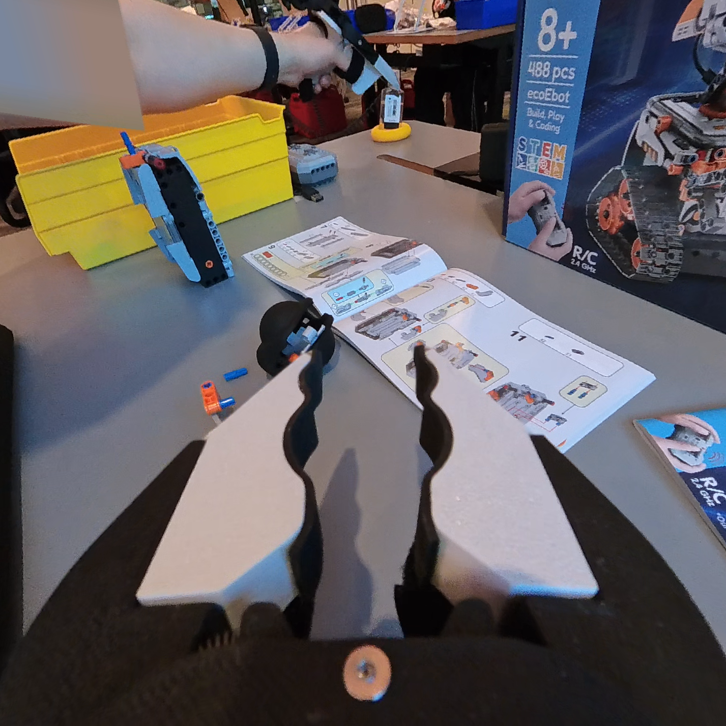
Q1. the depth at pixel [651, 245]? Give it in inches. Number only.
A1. 11.0

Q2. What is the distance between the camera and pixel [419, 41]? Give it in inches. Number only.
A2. 81.1

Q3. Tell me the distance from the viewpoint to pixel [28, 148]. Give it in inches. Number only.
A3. 21.4

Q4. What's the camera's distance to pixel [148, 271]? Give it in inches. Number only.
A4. 17.6

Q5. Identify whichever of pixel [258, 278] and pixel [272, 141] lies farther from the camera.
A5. pixel [272, 141]

